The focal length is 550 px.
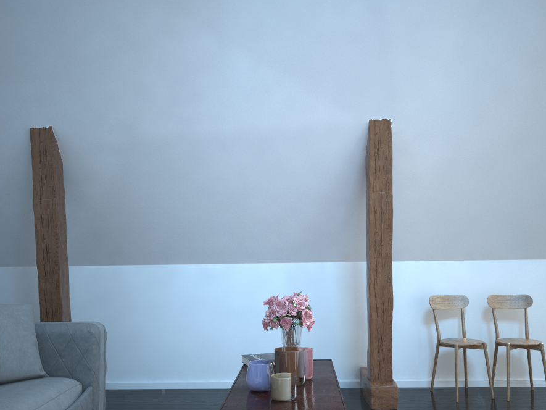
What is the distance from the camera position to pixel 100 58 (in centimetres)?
335

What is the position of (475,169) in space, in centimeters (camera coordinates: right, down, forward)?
(138, -24, 371)

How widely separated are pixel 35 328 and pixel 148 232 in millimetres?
1101

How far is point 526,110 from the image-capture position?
345 cm

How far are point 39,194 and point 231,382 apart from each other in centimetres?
195

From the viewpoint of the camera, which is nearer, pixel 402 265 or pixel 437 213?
pixel 437 213

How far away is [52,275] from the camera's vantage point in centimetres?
369

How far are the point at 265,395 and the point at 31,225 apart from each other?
2808 mm

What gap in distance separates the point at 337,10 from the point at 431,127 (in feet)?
3.23

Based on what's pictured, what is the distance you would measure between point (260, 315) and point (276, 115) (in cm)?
160

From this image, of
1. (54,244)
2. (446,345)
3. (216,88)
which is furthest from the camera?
(446,345)

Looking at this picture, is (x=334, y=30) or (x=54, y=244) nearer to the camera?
(x=334, y=30)

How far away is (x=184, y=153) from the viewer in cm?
371

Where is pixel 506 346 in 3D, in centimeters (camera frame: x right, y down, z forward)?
(161, 97, 373)

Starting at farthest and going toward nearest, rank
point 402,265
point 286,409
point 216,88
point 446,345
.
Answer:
point 402,265, point 446,345, point 216,88, point 286,409

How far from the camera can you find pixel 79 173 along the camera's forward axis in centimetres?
383

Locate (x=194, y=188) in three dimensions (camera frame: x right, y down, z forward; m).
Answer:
(-0.56, -0.12, 3.87)

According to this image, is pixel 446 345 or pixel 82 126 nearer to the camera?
pixel 82 126

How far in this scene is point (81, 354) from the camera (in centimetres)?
323

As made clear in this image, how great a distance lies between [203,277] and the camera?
4269 millimetres

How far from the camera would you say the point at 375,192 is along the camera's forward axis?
355 centimetres

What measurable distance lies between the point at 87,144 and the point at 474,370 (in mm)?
3253

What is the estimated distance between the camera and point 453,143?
3604 mm
